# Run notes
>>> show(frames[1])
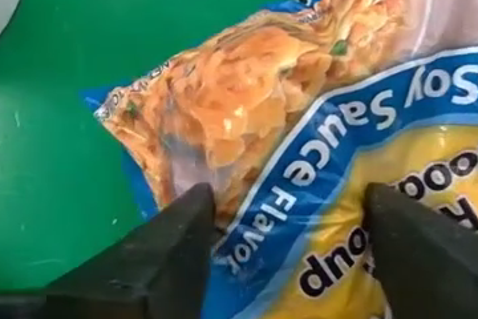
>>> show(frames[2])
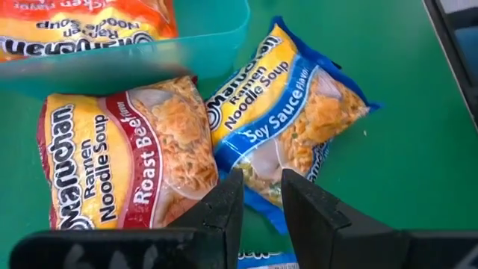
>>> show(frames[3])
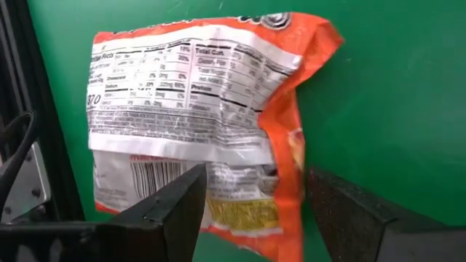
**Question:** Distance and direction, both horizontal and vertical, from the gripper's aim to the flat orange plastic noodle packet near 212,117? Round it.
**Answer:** left 2 cm and up 3 cm

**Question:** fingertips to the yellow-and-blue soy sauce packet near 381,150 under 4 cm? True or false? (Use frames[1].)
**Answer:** true

